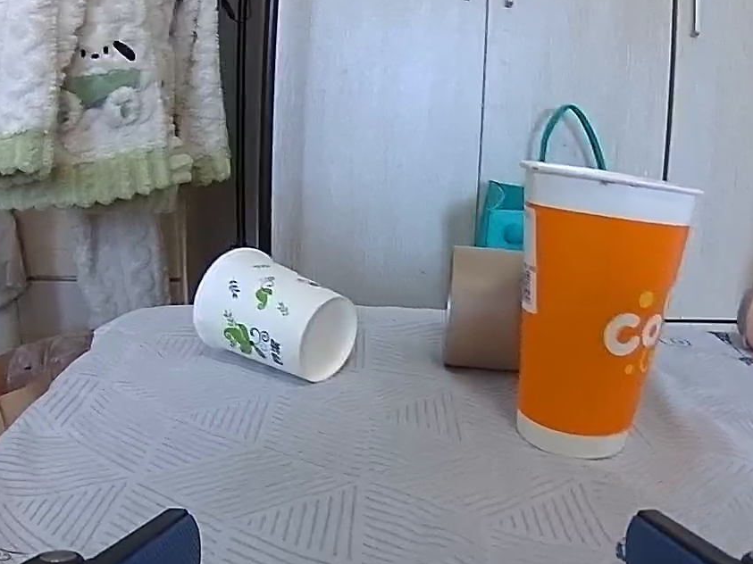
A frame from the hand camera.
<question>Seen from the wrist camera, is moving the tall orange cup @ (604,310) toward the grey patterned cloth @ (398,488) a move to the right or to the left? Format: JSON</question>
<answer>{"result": "left"}</answer>
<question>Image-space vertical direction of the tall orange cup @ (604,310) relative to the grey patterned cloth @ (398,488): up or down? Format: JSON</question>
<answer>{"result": "up"}</answer>
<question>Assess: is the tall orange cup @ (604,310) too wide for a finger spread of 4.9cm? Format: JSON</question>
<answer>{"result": true}</answer>
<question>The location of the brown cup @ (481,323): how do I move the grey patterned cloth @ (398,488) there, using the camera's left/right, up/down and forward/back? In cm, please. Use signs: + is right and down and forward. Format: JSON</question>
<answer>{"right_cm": 5, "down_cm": -8, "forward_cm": 11}</answer>
